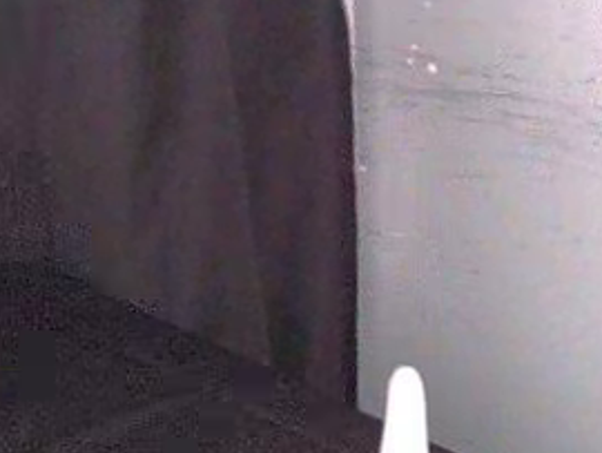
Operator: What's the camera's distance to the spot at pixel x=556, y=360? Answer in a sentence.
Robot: It's 81.6 cm away.
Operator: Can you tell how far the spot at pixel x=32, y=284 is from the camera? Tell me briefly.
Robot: 81.0 cm.
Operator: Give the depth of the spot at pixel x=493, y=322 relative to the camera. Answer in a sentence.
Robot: The camera is 85.7 cm from the spot at pixel x=493, y=322.
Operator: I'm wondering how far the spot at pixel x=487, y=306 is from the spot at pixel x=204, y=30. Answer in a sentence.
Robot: I get 38.6 cm.
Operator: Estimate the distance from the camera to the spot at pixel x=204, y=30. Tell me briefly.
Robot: Close to 85.3 cm.
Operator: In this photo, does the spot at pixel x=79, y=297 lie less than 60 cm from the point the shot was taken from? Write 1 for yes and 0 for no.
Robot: 0
